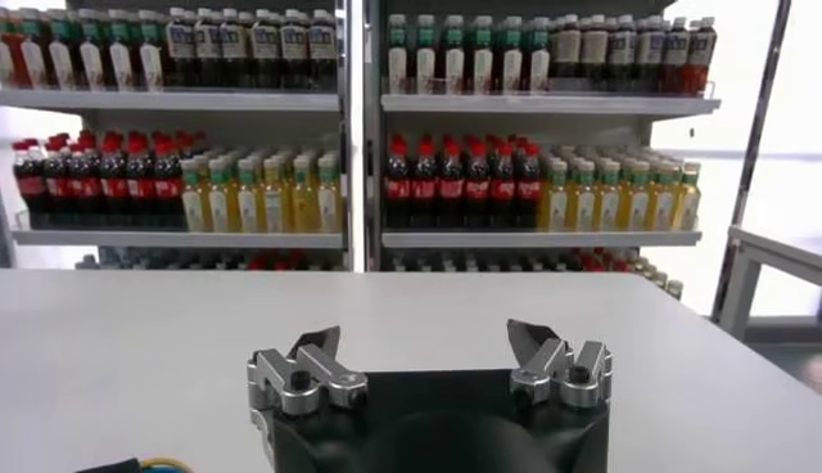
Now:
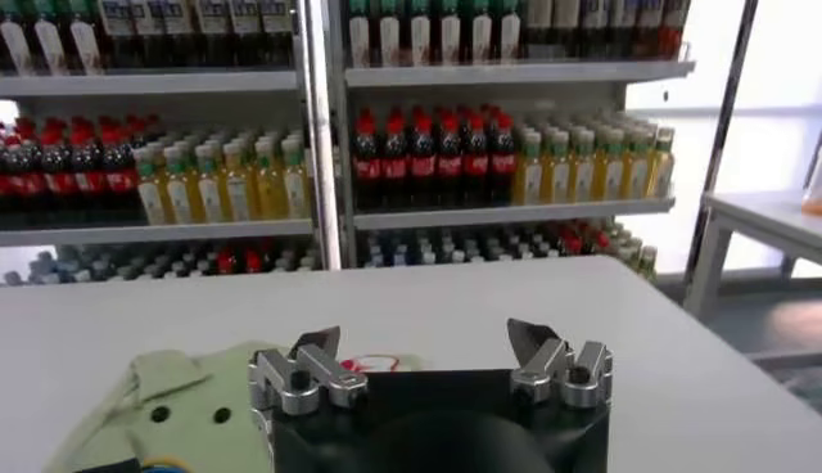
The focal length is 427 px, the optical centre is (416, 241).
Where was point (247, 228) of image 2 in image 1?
[279, 239]
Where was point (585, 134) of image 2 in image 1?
[610, 164]
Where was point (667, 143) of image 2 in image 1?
[693, 177]
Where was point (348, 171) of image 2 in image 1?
[378, 192]
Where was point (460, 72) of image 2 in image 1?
[490, 101]
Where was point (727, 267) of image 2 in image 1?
[755, 311]
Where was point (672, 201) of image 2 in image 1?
[698, 235]
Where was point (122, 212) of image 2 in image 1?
[165, 218]
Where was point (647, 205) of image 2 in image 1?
[673, 236]
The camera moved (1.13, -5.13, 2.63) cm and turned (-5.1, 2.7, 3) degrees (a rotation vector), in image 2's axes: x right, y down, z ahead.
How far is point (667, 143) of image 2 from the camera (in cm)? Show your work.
Match in image 1: (693, 177)
Lens distortion: small
With the camera's turn undone = (693, 177) rotated by (5.1, -2.7, -3) degrees = (665, 126)
Disparity in y = 126 - 143 = -17 px
Pixels from centre = 126 - 241 = -115 px
Depth = (focal length * move down - pixels from centre * move ahead) / disparity = (427 * (-5.13) - (-115) * 2.63) / (-17) = (-2190.51 - (-302.45)) / (-17) = -1888.06 / (-17) = 111.1 cm
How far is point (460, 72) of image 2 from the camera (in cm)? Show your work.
Match in image 1: (490, 101)
Lens distortion: small
With the camera's turn undone = (490, 101) rotated by (5.1, -2.7, -3) degrees = (463, 55)
Disparity in y = 55 - 72 = -17 px
Pixels from centre = 55 - 241 = -186 px
Depth = (focal length * move down - pixels from centre * move ahead) / disparity = (427 * (-5.13) - (-186) * 2.63) / (-17) = (-2190.51 - (-489.18)) / (-17) = -1701.33 / (-17) = 100.1 cm
